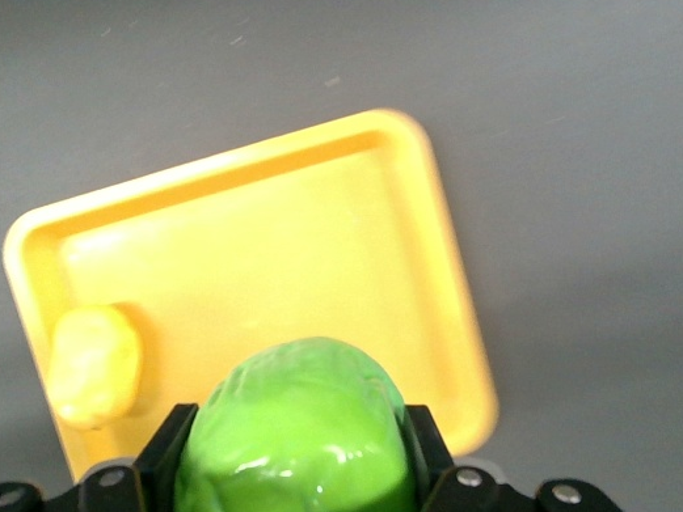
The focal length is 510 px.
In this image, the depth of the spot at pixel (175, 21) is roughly 38.6 centimeters.
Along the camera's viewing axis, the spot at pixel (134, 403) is 40.5 centimeters out.
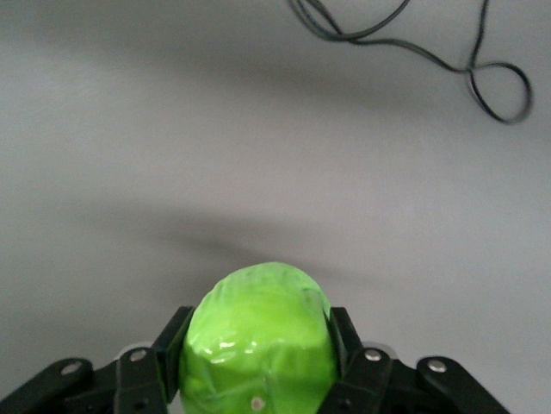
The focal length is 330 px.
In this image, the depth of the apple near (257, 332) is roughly 11.2 centimeters.
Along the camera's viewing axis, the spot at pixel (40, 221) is 37.1 centimeters out.
